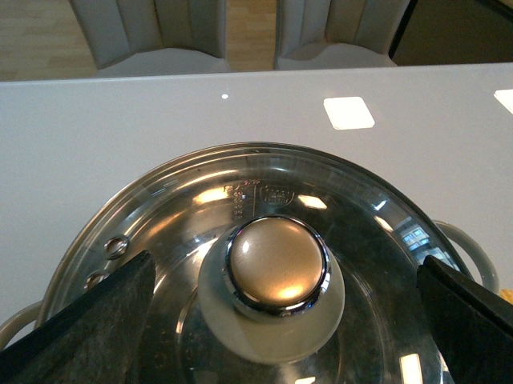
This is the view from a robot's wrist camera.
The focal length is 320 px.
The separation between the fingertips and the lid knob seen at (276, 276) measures 2 centimetres.
